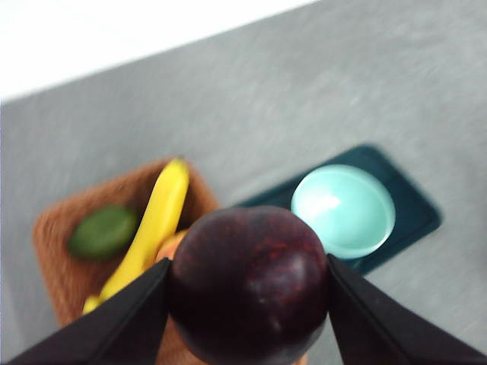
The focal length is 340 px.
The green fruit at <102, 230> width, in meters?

0.057 m

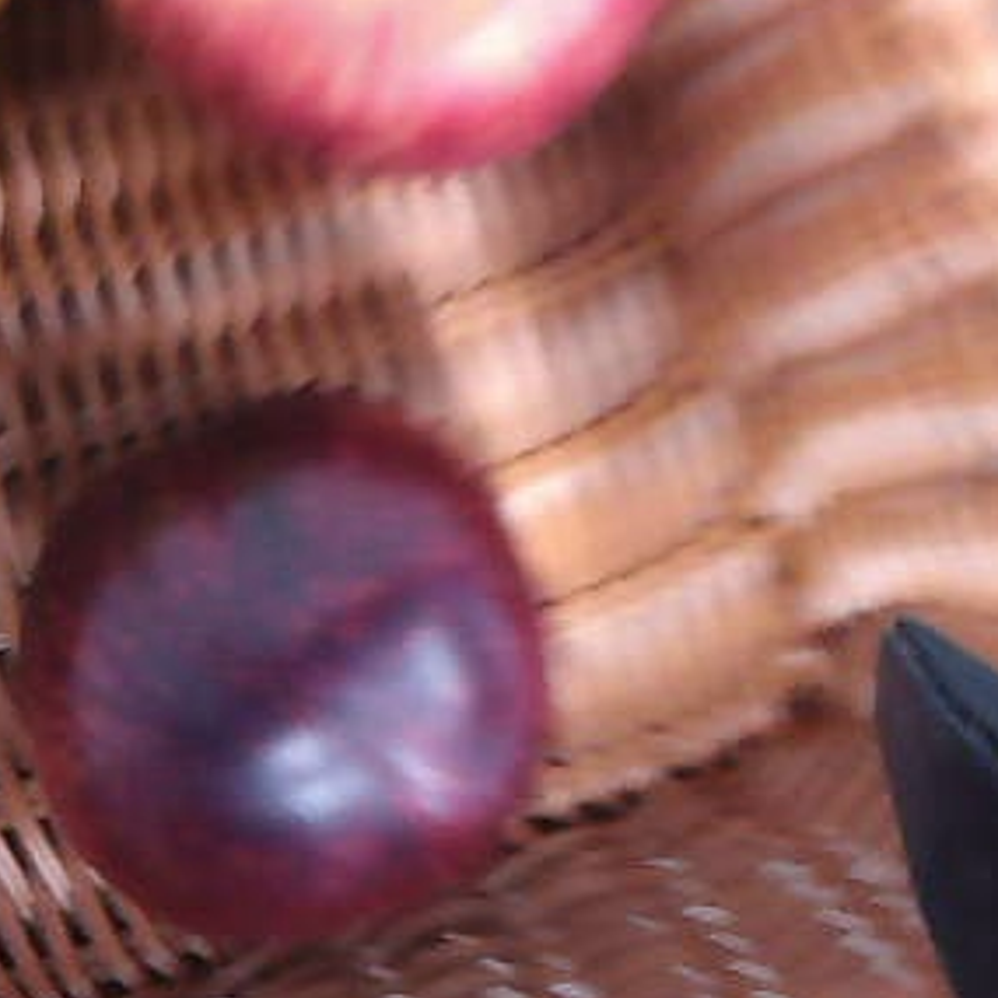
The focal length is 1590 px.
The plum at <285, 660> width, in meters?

0.055 m

